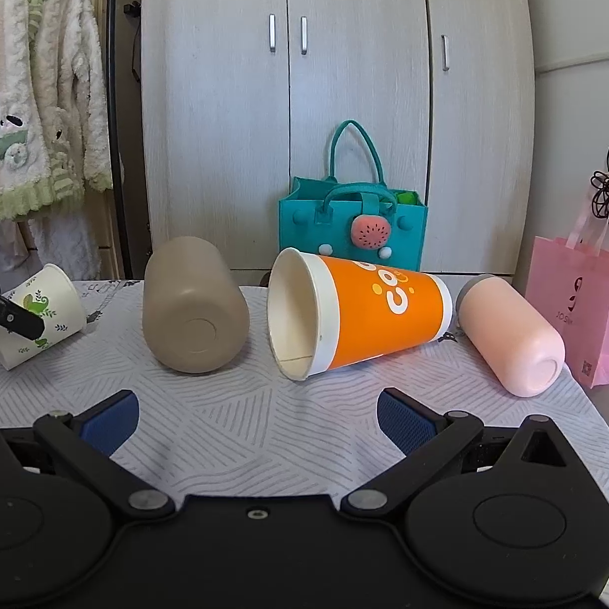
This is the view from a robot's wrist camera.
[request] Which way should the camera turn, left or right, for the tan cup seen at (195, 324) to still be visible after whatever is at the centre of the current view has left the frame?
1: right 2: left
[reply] 2
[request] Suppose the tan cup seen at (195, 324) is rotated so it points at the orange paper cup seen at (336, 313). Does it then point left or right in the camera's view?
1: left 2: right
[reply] 2
